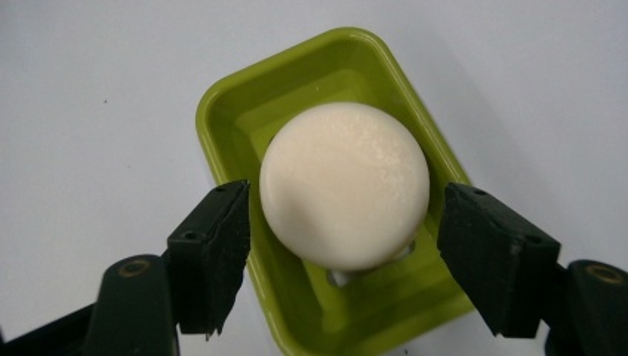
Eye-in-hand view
**Question:** Can I get the width of the round cream soap seen at 344,184? Roughly is fine. Reply in plain English.
**Answer:** A gripper closing on the round cream soap seen at 344,184 needs an opening of about 6 cm.

**Question:** Depth of the green soap dish seen at 222,117 from the viewer? Roughly is fine. Reply in plain English.
**Answer:** The green soap dish seen at 222,117 appears at a camera distance of 15 cm.

**Question:** If I drew a straight line from the green soap dish seen at 222,117 to the round cream soap seen at 344,184, how long would it be? Roughly is fine. Reply in plain English.
**Answer:** As the crow flies, the green soap dish seen at 222,117 to the round cream soap seen at 344,184 is 7 cm.

